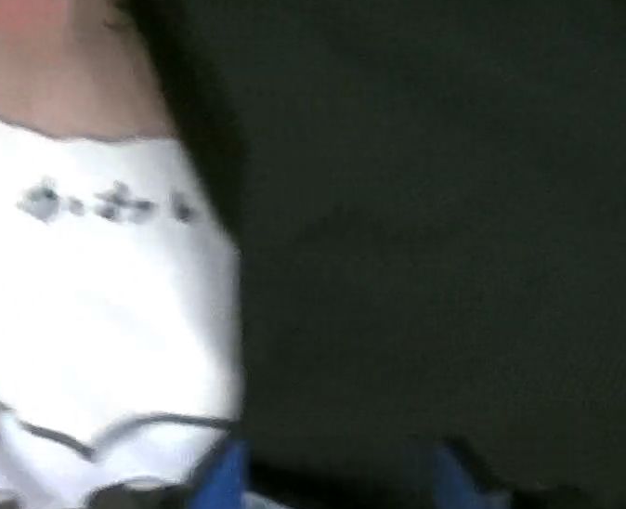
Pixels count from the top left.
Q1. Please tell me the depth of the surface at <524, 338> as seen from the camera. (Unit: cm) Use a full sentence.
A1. Looking through the camera, the surface at <524, 338> is about 22.8 cm away.

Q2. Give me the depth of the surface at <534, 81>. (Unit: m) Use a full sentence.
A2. From where the picture was taken, the surface at <534, 81> is about 0.304 m away.

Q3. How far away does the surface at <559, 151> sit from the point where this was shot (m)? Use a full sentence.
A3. The distance from the camera to the surface at <559, 151> is 0.281 m.

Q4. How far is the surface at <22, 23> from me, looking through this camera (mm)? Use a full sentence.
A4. From the viewpoint of this photo, the surface at <22, 23> is 278 mm away.

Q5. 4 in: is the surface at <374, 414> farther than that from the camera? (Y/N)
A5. Y.

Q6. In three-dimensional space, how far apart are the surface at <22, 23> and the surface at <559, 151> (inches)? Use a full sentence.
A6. Measured in 3D, the distance from the surface at <22, 23> to the surface at <559, 151> is 9.6 in.

